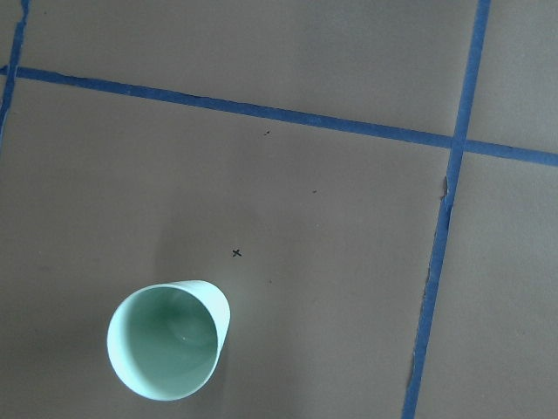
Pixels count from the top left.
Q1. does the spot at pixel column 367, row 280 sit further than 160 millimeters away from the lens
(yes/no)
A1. yes

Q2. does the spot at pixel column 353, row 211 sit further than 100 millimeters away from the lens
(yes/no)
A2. yes

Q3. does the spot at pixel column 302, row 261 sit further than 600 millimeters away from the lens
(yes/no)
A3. no

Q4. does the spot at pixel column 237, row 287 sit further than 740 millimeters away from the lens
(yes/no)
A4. no

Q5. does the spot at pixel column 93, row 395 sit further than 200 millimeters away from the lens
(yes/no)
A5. yes

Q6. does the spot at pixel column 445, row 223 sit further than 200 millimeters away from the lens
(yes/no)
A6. yes

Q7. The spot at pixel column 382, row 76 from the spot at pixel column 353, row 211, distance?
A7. 116 millimeters

